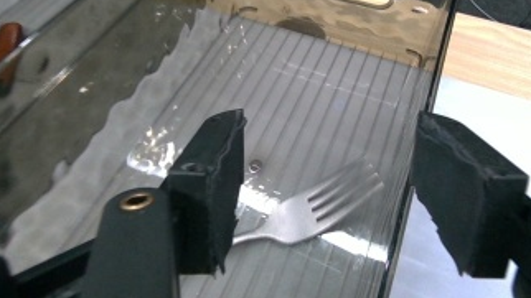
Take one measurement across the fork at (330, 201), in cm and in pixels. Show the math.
Real span ~ 7.1 cm
Edges: (266, 238), (378, 174)
Apparent span = sqrt((378 - 266)**2 + (238 - 174)**2) = 129 px
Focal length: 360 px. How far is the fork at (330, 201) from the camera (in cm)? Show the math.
Distance from the camera = focal length * real span / apparent span = 360 * 7.1 / 129 = 19.8 cm
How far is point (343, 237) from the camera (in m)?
0.18
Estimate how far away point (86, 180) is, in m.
0.19
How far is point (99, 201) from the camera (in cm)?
19.9
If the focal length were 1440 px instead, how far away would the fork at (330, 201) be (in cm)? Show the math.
Distance from the camera = focal length * real span / apparent span = 1440 * 7.1 / 129 = 79.3 cm
